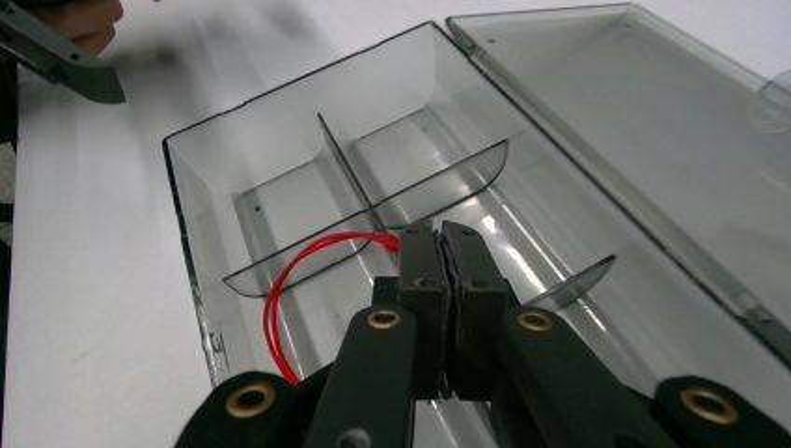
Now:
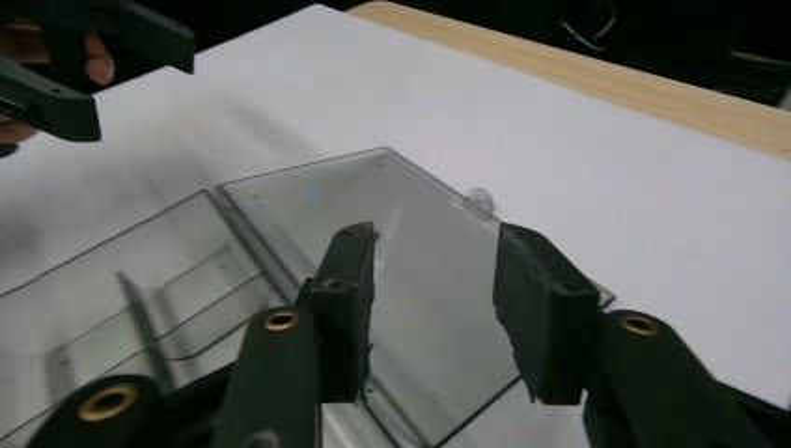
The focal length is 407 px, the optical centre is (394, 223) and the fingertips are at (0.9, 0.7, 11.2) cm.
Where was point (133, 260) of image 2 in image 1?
[328, 104]
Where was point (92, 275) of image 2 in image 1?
[281, 116]
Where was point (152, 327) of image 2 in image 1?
[361, 186]
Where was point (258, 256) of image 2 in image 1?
[522, 107]
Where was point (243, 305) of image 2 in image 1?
[463, 182]
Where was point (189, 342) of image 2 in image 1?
[402, 212]
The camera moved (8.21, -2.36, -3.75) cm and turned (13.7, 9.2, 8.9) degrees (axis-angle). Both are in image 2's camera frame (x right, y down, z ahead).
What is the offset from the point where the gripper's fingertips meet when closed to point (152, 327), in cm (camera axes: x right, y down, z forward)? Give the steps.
Match in image 1: (361, 186)
Lens distortion: small
Without the rotation = (361, 186) rotated by (-13.7, -9.2, -8.9) degrees = (295, 295)
Disparity in x = 295 - 152 = 143 px
Pixels from centre = 295 - 394 = -99 px
Depth = (focal length · move right - pixels from centre · move ahead) / disparity = (407 · 8.21 - (-99) · (-3.75)) / 143 = (3341.47 - 371.25) / 143 = 2970.22 / 143 = 20.8 cm
Right of the camera ≈ -12.5 cm
Down from the camera ≈ 5.4 cm
Offset = (right, down, depth) - fingertips = (-12.5, 5.4, 20.8) - (0.9, 0.7, 11.2) = (-13.4, 4.7, 9.6) cm
Between the fingers? no
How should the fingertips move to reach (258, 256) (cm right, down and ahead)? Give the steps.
Match in image 1: (522, 107)
Lens distortion: small
Without the rotation = (522, 107) rotated by (-13.7, -9.2, -8.9) degrees = (439, 197)
Disparity in x = 439 - 258 = 181 px
Pixels from centre = 439 - 394 = 45 px
Depth = (focal length · move right - pixels from centre · move ahead) / disparity = (407 · 8.21 - 45 · (-3.75)) / 181 = (3341.47 - (-168.75)) / 181 = 3510.22 / 181 = 19.4 cm
Right of the camera = (x - centre x) · depth / focal length = (258 - 394) · 19.4 / 407 = -6.5 cm
Down from the camera = (y - centre y) · depth / focal length = (256 - 223) · 19.4 / 407 = 1.6 cm
Offset = (right, down, depth) - fingertips = (-6.5, 1.6, 19.4) - (0.9, 0.7, 11.2) = (-7.4, 0.9, 8.2) cm
Between the fingers? no
